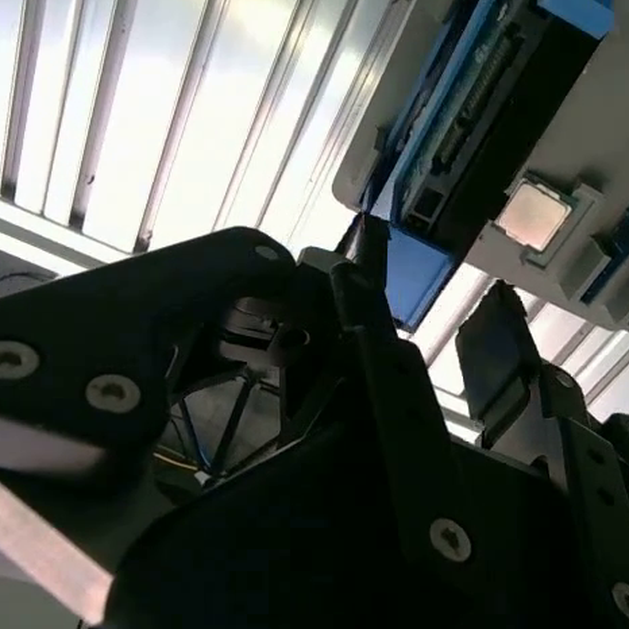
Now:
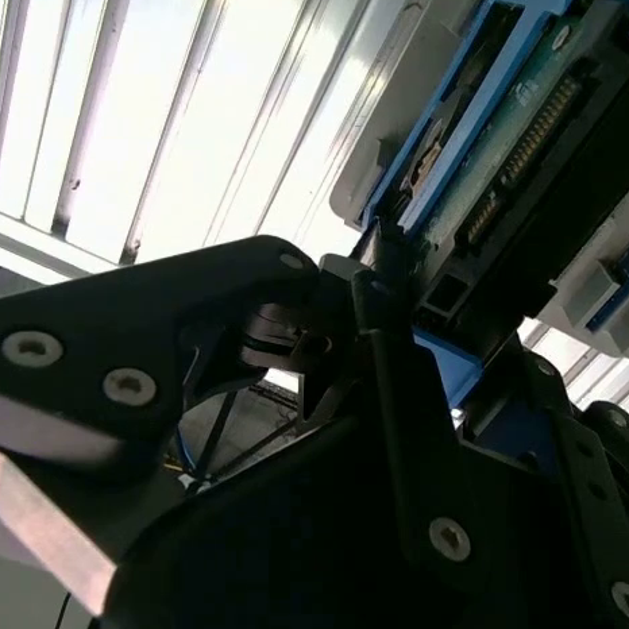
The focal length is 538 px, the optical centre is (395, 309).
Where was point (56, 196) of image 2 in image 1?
[72, 191]
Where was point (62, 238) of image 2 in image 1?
[79, 230]
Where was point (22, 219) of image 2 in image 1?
[41, 213]
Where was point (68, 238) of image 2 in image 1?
[84, 230]
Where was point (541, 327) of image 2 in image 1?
[538, 302]
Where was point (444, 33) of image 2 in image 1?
[431, 21]
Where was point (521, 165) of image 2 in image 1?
moved
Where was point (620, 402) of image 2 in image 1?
[617, 376]
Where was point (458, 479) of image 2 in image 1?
on the gripper
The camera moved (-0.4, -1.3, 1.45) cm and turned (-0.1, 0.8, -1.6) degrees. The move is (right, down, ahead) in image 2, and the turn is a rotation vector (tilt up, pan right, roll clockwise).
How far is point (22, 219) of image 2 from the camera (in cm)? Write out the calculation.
Same point in image 1: (41, 213)
Lens distortion: small
With the camera's turn undone = (41, 213) rotated by (0.1, -0.8, 1.6) degrees = (33, 201)
Shift in y = 201 - 219 = -18 px
Pixels from centre = 201 - 309 = -108 px
Depth = (focal length * move down - pixels from centre * move ahead) / shift = (538 * (-1.3) - (-108) * 1.45) / (-18) = (-699.4 - (-156.6)) / (-18) = -542.8 / (-18) = 30.2 cm
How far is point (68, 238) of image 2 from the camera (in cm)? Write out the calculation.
Same point in image 1: (84, 230)
Lens distortion: small
With the camera's turn undone = (84, 230) rotated by (0.1, -0.8, 1.6) degrees = (76, 220)
Shift in y = 220 - 238 = -18 px
Pixels from centre = 220 - 309 = -89 px
Depth = (focal length * move down - pixels from centre * move ahead) / shift = (538 * (-1.3) - (-89) * 1.45) / (-18) = (-699.4 - (-129.05)) / (-18) = -570.35 / (-18) = 31.7 cm
